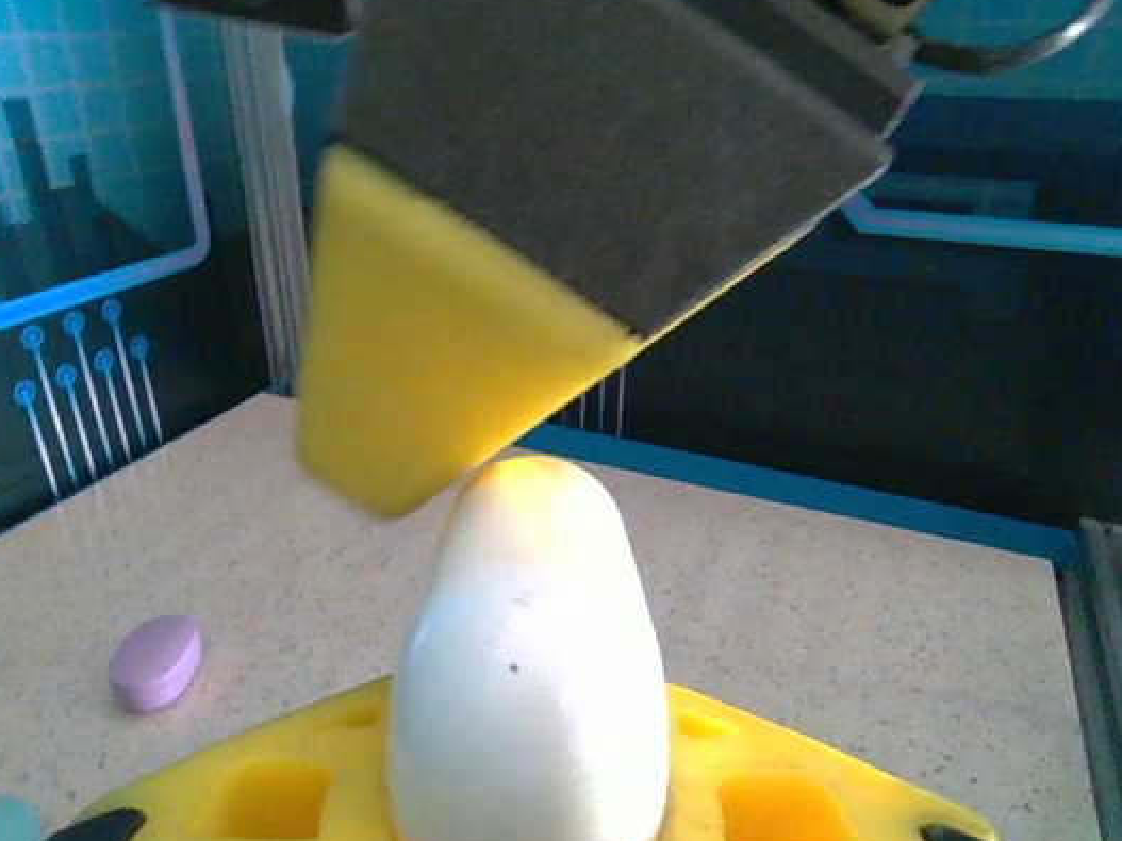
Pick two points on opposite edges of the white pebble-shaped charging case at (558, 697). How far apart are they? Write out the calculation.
Actual size ≈ 2.1 cm
Edges: (390, 697), (667, 697)
Apparent size = 667 − 390 = 277 px
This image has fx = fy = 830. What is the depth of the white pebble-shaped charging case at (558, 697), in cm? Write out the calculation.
Depth = focal length × actual size / apparent size = 830 × 2.1 / 277 = 6.3 cm
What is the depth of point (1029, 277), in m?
0.567
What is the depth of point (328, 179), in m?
0.076
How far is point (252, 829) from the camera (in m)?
0.067
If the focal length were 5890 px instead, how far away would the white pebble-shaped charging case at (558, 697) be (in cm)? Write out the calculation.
Depth = focal length × actual size / apparent size = 5890 × 2.1 / 277 = 44.7 cm
